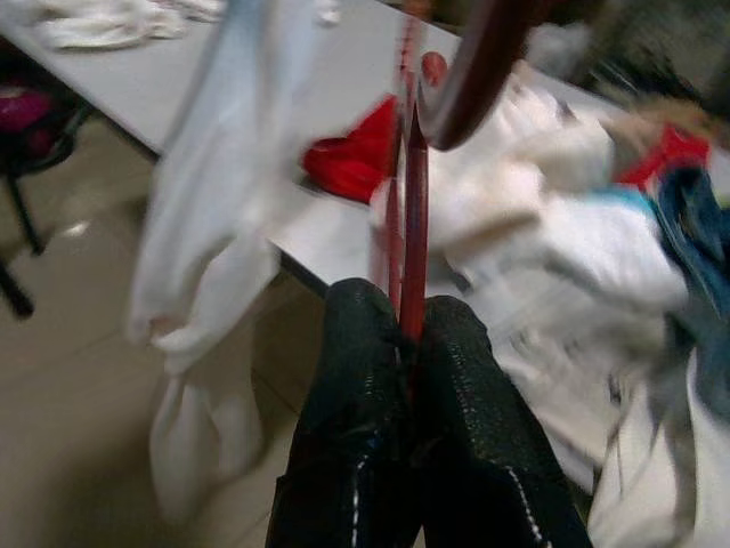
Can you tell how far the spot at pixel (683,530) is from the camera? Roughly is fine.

The z-distance from the camera to the spot at pixel (683,530) is 20 cm.

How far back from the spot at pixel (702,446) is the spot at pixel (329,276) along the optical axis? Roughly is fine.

The extra depth of the spot at pixel (329,276) over the spot at pixel (702,446) is 10 cm.

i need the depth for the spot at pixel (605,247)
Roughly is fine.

The distance between the lens and the spot at pixel (605,247) is 26 cm.

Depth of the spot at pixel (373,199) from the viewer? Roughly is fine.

Looking through the camera, the spot at pixel (373,199) is about 36 cm away.

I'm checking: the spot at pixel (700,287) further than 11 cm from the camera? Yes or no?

Yes

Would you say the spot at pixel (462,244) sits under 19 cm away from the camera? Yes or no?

No

